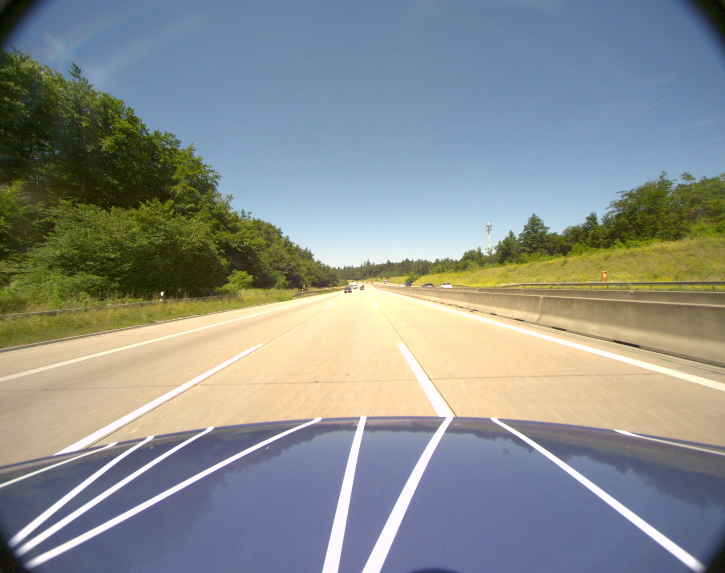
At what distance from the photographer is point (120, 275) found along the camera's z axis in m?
15.4

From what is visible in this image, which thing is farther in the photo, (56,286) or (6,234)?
(6,234)

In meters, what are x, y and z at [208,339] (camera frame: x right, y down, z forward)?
(-5.33, 1.72, 8.74)

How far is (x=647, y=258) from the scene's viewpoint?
30.8 metres

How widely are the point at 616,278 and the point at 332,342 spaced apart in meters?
38.2

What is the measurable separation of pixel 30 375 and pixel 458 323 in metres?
12.1

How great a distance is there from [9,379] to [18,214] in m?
18.5

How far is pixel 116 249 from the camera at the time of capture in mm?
15202

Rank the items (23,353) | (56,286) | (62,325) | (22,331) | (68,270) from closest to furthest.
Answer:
1. (23,353)
2. (22,331)
3. (62,325)
4. (56,286)
5. (68,270)

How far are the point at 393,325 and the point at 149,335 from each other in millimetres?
9560

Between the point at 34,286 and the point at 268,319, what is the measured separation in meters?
11.6

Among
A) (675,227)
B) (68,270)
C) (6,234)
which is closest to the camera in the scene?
(68,270)

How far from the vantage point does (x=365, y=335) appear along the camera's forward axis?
854 centimetres

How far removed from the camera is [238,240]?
3703 centimetres

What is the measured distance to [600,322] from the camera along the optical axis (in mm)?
6592

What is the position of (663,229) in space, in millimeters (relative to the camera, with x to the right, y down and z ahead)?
(58328, -11593, 49536)

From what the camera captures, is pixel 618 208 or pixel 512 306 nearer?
pixel 512 306

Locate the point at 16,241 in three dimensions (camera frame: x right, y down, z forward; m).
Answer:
(-23.08, -3.15, 16.92)

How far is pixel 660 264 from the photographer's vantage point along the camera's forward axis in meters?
28.3

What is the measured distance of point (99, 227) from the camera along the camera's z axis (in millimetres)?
14199

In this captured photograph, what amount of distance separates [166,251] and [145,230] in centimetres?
197

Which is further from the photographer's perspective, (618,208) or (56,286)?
(618,208)

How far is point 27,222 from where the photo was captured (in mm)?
15815
